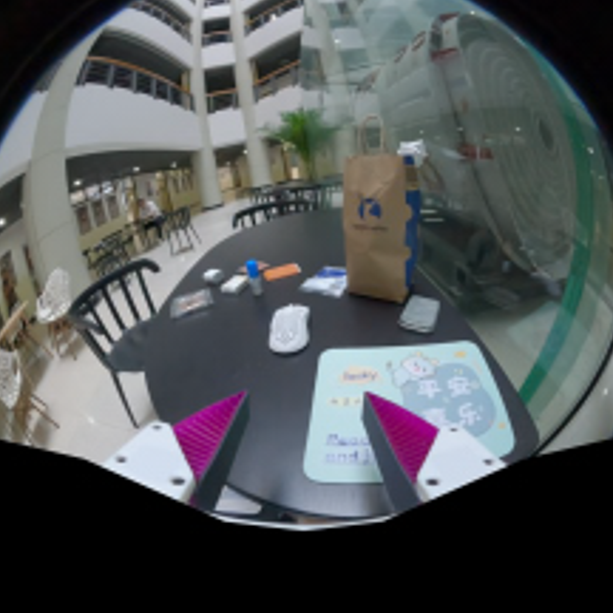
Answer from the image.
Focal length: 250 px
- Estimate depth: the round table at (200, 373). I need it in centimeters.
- Roughly 37 cm from the viewpoint.
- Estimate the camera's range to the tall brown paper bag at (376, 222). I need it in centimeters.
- That's 41 cm.
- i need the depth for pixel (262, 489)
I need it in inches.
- Close to 8 in.
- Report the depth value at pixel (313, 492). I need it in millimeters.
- 199 mm.
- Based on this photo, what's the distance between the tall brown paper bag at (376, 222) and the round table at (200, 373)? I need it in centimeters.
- Best guess: 40 cm.
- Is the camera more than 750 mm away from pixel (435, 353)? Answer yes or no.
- no
